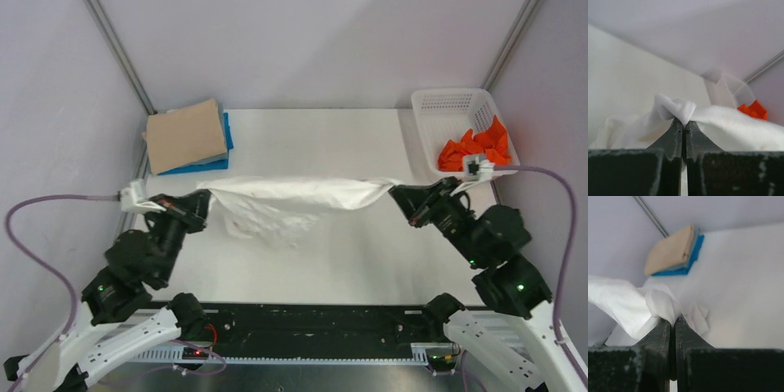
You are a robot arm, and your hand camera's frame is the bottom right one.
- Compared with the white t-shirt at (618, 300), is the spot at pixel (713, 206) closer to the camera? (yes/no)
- no
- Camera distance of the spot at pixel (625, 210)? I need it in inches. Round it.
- 35 inches, roughly.
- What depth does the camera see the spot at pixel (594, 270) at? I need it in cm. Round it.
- Roughly 80 centimetres from the viewpoint.
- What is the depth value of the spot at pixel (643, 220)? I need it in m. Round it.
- Approximately 0.97 metres.
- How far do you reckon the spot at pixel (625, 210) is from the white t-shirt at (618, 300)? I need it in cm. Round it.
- approx 83 centimetres
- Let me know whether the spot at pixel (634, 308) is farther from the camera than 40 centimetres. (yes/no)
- no
